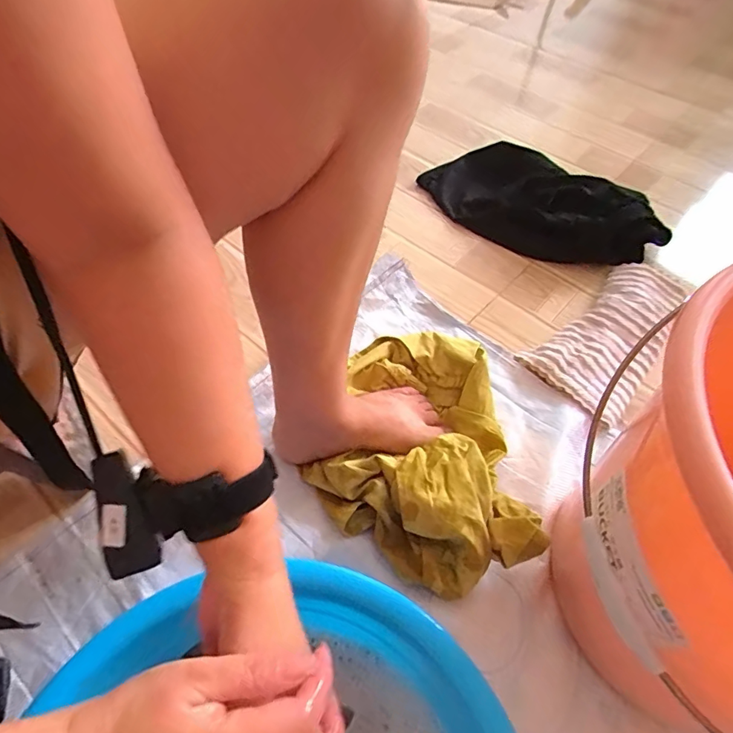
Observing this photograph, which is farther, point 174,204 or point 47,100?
point 174,204

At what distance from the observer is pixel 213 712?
0.226 metres

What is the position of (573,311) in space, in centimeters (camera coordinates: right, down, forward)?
(29.3, -7.8, 66.6)

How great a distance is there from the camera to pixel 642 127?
96.8cm

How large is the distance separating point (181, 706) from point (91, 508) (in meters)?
0.317

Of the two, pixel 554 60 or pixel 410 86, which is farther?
pixel 554 60

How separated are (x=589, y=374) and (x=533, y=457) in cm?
14.1

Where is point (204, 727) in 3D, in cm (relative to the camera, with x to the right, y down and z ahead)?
(-7.6, 16.8, 21.9)

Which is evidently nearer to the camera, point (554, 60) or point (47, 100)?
point (47, 100)

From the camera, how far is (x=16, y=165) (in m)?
0.185

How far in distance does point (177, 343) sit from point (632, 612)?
1.107 ft

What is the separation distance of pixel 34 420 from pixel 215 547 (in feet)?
0.583

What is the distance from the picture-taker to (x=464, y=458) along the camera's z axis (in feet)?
1.560

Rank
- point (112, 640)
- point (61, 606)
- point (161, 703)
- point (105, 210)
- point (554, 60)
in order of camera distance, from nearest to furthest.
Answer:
point (105, 210), point (161, 703), point (112, 640), point (61, 606), point (554, 60)

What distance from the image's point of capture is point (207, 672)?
237mm

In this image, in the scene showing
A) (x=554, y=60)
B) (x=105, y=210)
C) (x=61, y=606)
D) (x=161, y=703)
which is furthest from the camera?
(x=554, y=60)

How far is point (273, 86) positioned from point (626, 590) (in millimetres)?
382

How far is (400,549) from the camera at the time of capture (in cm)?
46.3

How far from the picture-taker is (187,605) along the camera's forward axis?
354mm

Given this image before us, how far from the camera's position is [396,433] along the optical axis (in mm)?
512

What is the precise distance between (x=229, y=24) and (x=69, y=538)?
0.474m

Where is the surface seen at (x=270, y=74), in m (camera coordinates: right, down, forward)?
(-0.049, -0.148, 0.239)

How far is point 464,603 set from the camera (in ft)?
1.493
